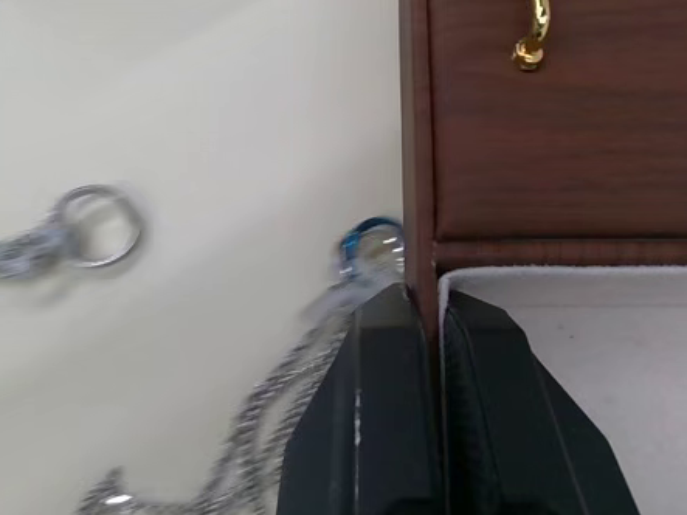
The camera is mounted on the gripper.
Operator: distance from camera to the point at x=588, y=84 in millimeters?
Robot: Its depth is about 96mm.
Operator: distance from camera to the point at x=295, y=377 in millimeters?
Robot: Its depth is about 152mm.
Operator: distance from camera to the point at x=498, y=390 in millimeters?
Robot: Its depth is about 69mm.
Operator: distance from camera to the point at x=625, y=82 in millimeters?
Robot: Its depth is about 96mm.
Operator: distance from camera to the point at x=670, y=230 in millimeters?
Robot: Its depth is about 89mm.
